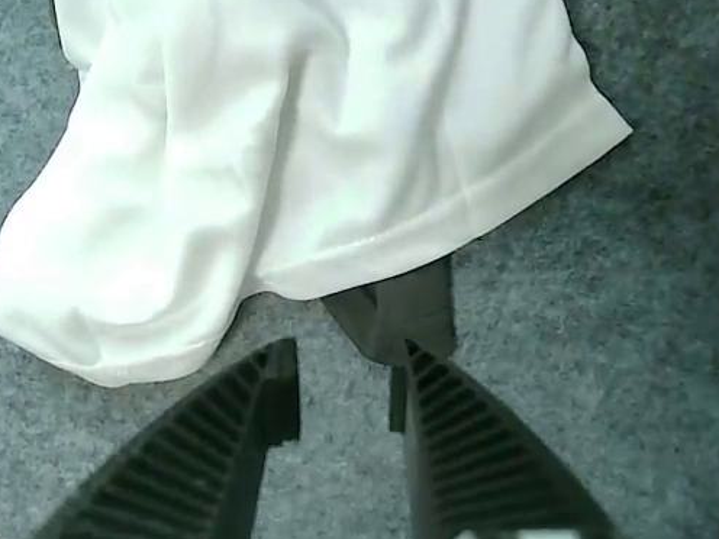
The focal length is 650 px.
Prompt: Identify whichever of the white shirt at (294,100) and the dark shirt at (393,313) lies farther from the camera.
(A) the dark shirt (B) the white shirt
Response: A

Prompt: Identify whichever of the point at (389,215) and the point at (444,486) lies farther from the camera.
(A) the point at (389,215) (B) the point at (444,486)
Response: A

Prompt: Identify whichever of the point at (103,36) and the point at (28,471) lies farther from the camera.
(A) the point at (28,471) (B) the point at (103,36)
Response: A

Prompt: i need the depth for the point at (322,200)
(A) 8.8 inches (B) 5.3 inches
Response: A

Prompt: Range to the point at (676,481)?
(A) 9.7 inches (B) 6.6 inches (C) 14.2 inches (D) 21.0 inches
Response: A

